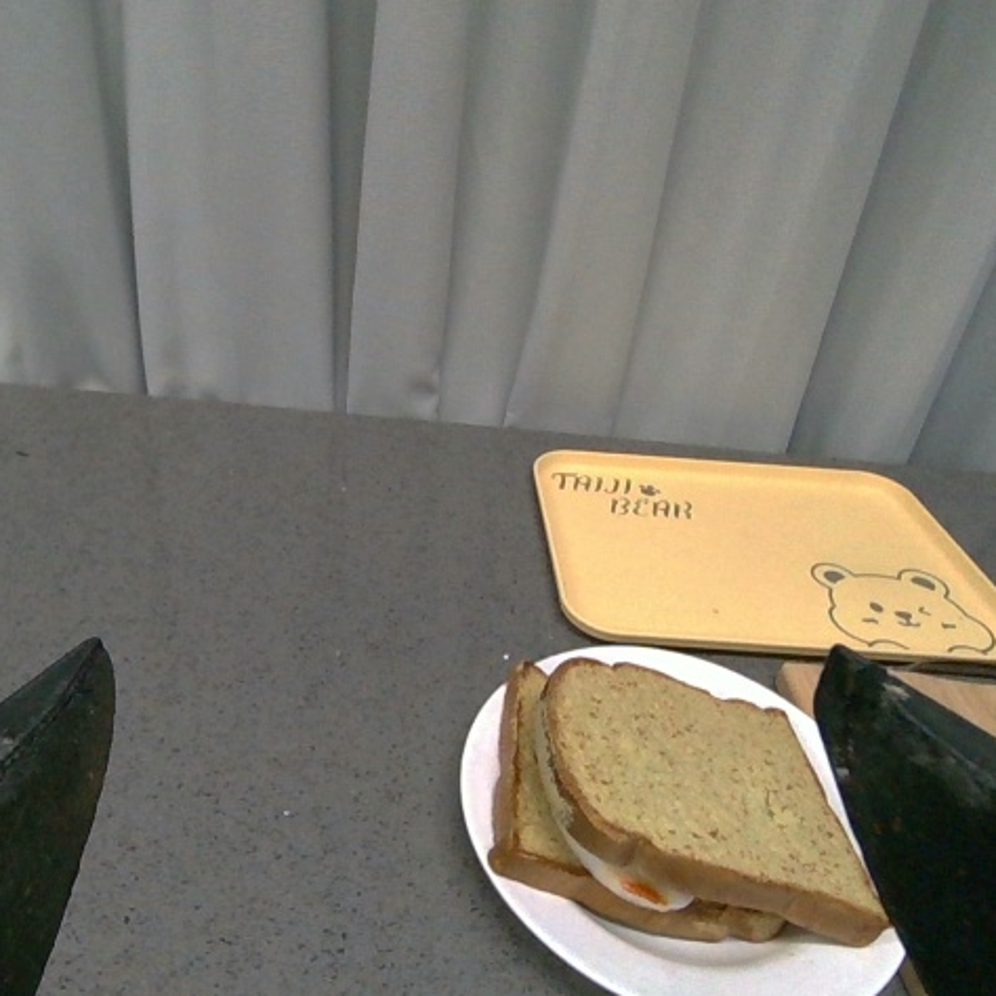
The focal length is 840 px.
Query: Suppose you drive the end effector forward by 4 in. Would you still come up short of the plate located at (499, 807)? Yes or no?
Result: Yes.
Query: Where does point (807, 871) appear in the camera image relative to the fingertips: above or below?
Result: Below.
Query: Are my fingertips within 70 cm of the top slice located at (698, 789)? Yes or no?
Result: Yes.
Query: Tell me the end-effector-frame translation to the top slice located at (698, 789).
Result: 4.8 in right, 8.1 in down and 6.5 in forward.
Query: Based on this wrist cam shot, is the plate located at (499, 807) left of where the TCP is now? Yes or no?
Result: No.
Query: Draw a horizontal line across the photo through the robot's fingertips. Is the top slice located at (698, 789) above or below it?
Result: Below.
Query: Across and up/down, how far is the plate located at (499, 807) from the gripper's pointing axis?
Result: 1.6 in right and 9.0 in down.
